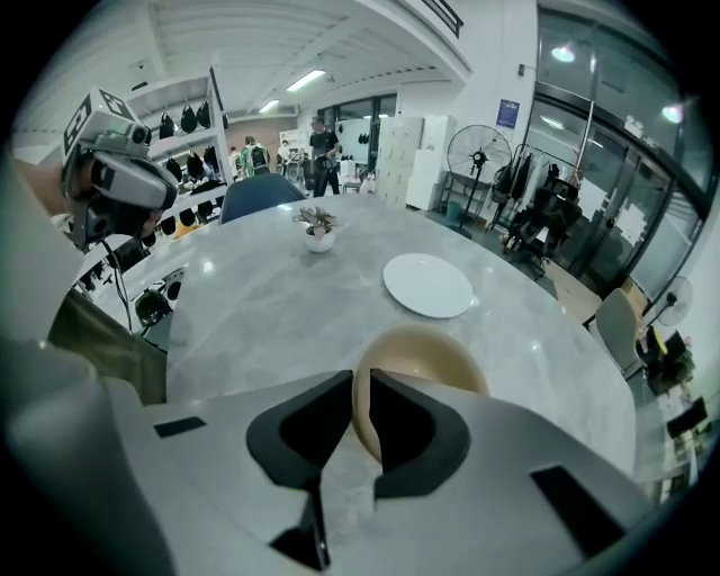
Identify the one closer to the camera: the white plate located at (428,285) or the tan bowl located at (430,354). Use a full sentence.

In the comparison between the white plate located at (428,285) and the tan bowl located at (430,354), the closer to the camera is the tan bowl.

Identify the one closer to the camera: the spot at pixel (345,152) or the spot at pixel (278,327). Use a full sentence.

In the comparison between the spot at pixel (345,152) and the spot at pixel (278,327), the closer to the camera is the spot at pixel (278,327).

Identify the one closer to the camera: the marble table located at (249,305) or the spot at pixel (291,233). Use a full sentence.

In the comparison between the marble table located at (249,305) and the spot at pixel (291,233), the closer to the camera is the marble table located at (249,305).

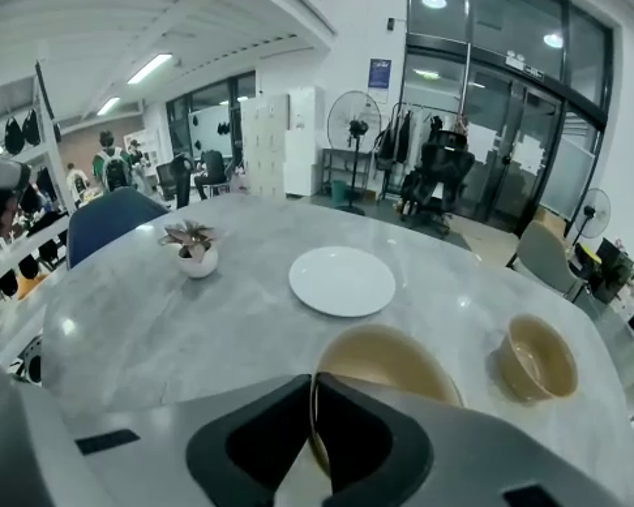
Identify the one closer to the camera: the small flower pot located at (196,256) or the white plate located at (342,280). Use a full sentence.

In the comparison between the small flower pot located at (196,256) and the white plate located at (342,280), the closer to the camera is the small flower pot.

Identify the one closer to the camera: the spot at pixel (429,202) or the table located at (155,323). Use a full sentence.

In the comparison between the spot at pixel (429,202) and the table located at (155,323), the closer to the camera is the table located at (155,323).

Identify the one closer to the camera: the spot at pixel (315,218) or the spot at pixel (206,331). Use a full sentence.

In the comparison between the spot at pixel (315,218) and the spot at pixel (206,331), the closer to the camera is the spot at pixel (206,331).

